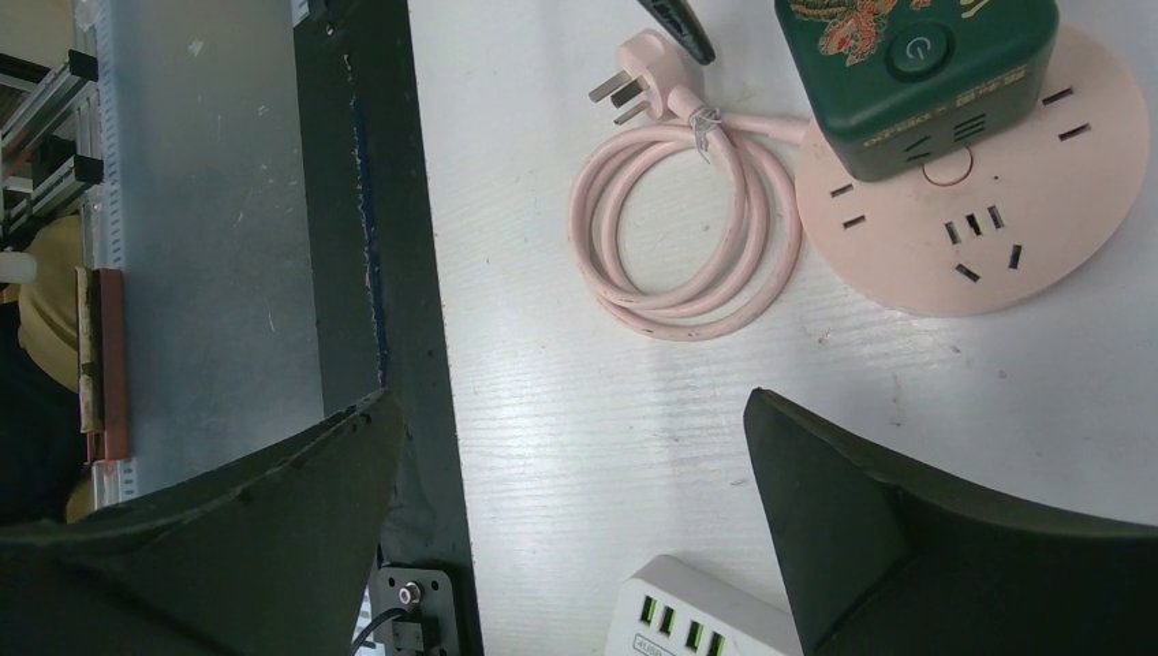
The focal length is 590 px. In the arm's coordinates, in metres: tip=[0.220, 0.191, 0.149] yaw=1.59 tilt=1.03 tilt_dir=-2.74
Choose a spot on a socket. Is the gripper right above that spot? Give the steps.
Socket: at (955, 238)
Spot straight below the gripper: (738, 382)
Error right in the image ≈ 0.084 m
Error up in the image ≈ 0.051 m
Image right, in the arm's axes = (cos(yaw), sin(yaw)) = (cos(1.59), sin(1.59)) = (-0.019, 1.000)
Image up, in the arm's axes = (-sin(yaw), cos(yaw)) = (-1.000, -0.019)
Move = error right * image right + error up * image up = 0.084 * (-0.019, 1.000) + 0.051 * (-1.000, -0.019) = (-0.053, 0.083) m
Goal = tip + move = (0.220, 0.191) + (-0.053, 0.083) = (0.167, 0.274) m
Length of the move = sqrt((-0.053)^2 + 0.083^2) = 0.098 m
Lined up (within 0.02 m)? 0.098 >= 0.02, so no
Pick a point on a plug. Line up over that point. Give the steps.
Plug: at (649, 78)
Spot straight below the gripper: (738, 382)
Error right in the image ≈ -0.029 m
Error up in the image ≈ 0.136 m
Image right, in the arm's axes = (cos(yaw), sin(yaw)) = (cos(1.59), sin(1.59)) = (-0.019, 1.000)
Image up, in the arm's axes = (-sin(yaw), cos(yaw)) = (-1.000, -0.019)
Move = error right * image right + error up * image up = -0.029 * (-0.019, 1.000) + 0.136 * (-1.000, -0.019) = (-0.135, -0.032) m
Goal = tip + move = (0.220, 0.191) + (-0.135, -0.032) = (0.085, 0.159) m
Length of the move = sqrt((-0.135)^2 + (-0.032)^2) = 0.139 m
Lined up before moving (within 0.02 m)? 0.139 >= 0.02, so no
